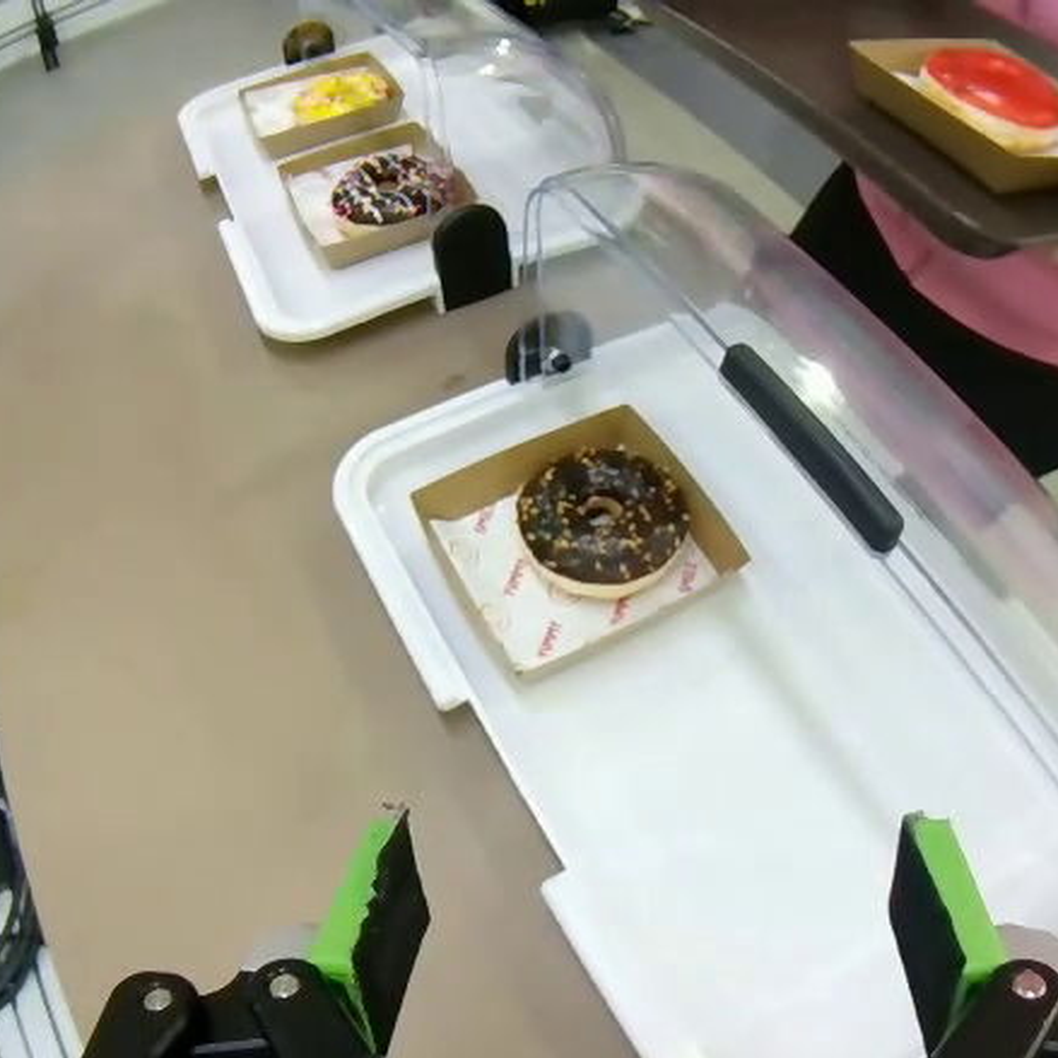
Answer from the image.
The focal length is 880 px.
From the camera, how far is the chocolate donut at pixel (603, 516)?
Roughly 47.5 cm
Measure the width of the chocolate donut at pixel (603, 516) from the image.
Roughly 9.0 cm
